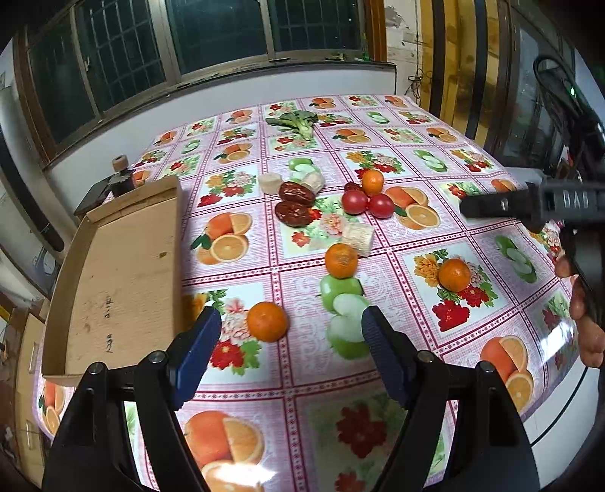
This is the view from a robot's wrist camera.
Would you say the orange @ (267, 320) is wider than 7.7 cm?
A. No B. Yes
Answer: A
Teleop here, how wide is the tangerine @ (341, 257) so I can set the jaws?
A. 3.0 cm B. 5.8 cm
Answer: A
How far off is the orange @ (267, 320) from whoever took this picture?
A. 56.8 cm B. 31.6 cm C. 17.6 cm
Answer: C
Estimate, in the real 3D scene, the distance from the tangerine @ (341, 257) to the cardboard tray @ (114, 311).
A. 16.0 cm B. 41.9 cm C. 9.9 cm D. 25.9 cm
Answer: D
What's the distance to the cardboard tray from the camera position?
A. 9.5 cm B. 2.0 cm C. 20.7 cm D. 4.4 cm
Answer: C
